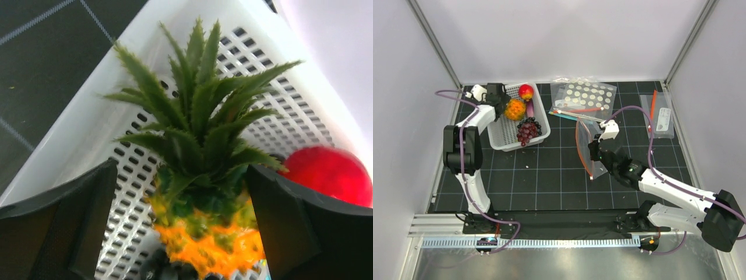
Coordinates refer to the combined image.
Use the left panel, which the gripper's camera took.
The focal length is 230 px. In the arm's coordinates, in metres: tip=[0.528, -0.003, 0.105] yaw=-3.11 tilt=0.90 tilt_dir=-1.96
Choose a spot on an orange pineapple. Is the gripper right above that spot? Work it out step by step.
Orange pineapple: pixel (210, 248)
Where the gripper would land: (182, 169)
Offset right in the picture: about 0.008 m
Offset up in the picture: about -0.044 m
Picture right, in the arm's axes = (cos(yaw), sin(yaw)) = (cos(-3.11), sin(-3.11)) = (-1.000, -0.032)
Picture up, in the arm's axes = (-sin(yaw), cos(yaw)) = (0.032, -1.000)
Move = offset right * picture right + offset up * picture up = 0.008 * (-1.000, -0.032) + (-0.044) * (0.032, -1.000) = (-0.009, 0.044) m
Target = tip + move = (0.528, -0.003) + (-0.009, 0.044) = (0.519, 0.041) m
Distance to move = sqrt((-0.009)^2 + 0.044^2) = 0.045 m
Lined up (within 0.02 m)? 0.045 >= 0.02, so no
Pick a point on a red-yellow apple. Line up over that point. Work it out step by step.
Red-yellow apple: pixel (329, 175)
Where the gripper would land: (182, 169)
Offset right in the picture: about 0.121 m
Offset up in the picture: about -0.012 m
Picture right, in the arm's axes = (cos(yaw), sin(yaw)) = (cos(-3.11), sin(-3.11)) = (-1.000, -0.032)
Picture up, in the arm's axes = (-sin(yaw), cos(yaw)) = (0.032, -1.000)
Move = offset right * picture right + offset up * picture up = 0.121 * (-1.000, -0.032) + (-0.012) * (0.032, -1.000) = (-0.121, 0.008) m
Target = tip + move = (0.528, -0.003) + (-0.121, 0.008) = (0.407, 0.005) m
Distance to move = sqrt((-0.121)^2 + 0.008^2) = 0.121 m
Lined up to begin with (within 0.02 m)? 0.121 >= 0.02, so no
